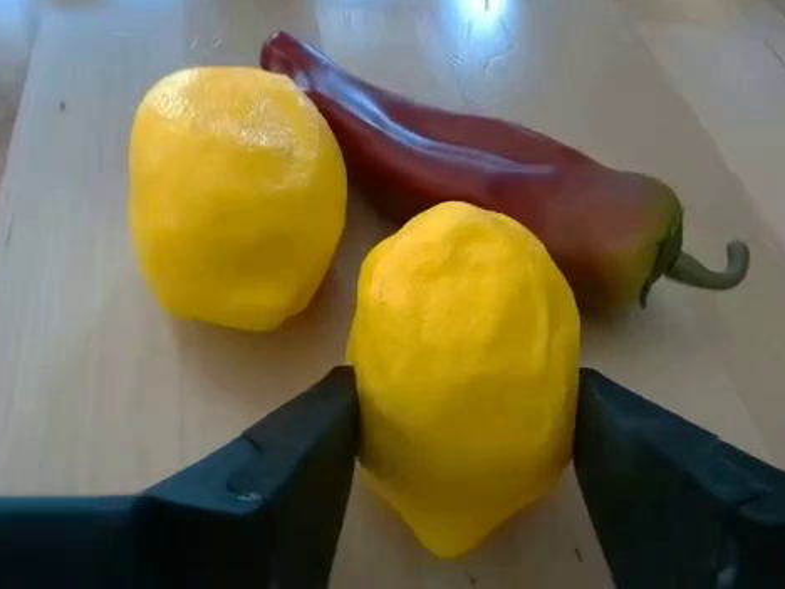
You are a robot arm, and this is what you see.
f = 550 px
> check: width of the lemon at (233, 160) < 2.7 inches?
Yes.
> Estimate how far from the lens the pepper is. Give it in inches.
5.3 inches.
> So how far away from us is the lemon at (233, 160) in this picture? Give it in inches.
4.1 inches.
